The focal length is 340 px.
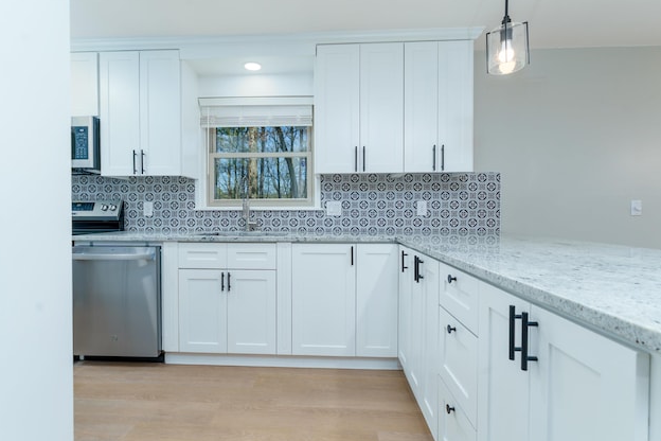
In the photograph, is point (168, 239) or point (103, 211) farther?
point (103, 211)

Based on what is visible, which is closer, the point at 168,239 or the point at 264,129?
the point at 168,239

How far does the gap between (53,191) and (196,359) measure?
1.97 m

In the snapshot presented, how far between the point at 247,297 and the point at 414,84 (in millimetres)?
1938

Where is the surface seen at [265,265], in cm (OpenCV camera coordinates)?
(-45, 31, 234)

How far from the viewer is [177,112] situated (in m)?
2.59

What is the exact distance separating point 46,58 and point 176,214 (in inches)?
89.5

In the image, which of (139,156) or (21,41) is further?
(139,156)

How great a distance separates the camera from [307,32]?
2.47 m

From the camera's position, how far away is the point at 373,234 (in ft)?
8.39

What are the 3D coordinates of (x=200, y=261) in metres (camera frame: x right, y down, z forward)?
(-0.90, 0.28, 2.35)

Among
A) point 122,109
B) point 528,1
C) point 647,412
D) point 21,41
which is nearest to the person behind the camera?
point 647,412

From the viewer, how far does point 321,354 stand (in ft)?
7.64

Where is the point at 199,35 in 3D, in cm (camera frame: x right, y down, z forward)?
(-97, -136, 250)

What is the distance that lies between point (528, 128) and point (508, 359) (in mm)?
2468

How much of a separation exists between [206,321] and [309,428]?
3.53ft

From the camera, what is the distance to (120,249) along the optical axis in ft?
7.60

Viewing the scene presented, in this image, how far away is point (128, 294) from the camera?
2322 mm

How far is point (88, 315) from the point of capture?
2.34 metres

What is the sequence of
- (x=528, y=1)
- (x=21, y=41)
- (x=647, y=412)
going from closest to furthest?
(x=647, y=412) → (x=21, y=41) → (x=528, y=1)

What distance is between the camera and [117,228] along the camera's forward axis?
282cm

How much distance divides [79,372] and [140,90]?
2.03m

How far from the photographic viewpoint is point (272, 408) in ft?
6.06
